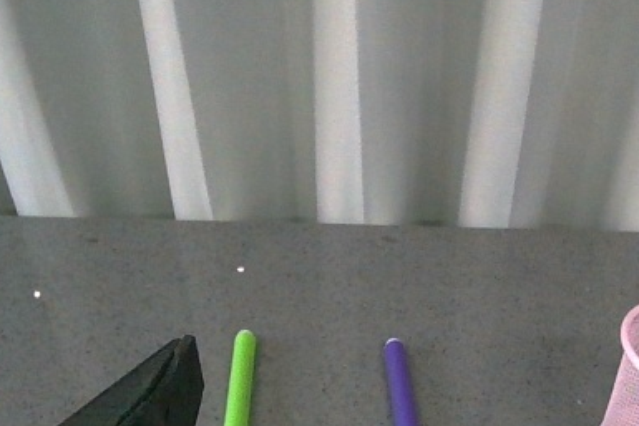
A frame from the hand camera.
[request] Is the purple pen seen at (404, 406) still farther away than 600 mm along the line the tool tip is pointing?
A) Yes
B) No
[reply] B)
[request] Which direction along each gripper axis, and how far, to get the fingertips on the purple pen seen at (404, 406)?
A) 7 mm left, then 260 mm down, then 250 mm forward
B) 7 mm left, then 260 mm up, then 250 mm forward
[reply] A)
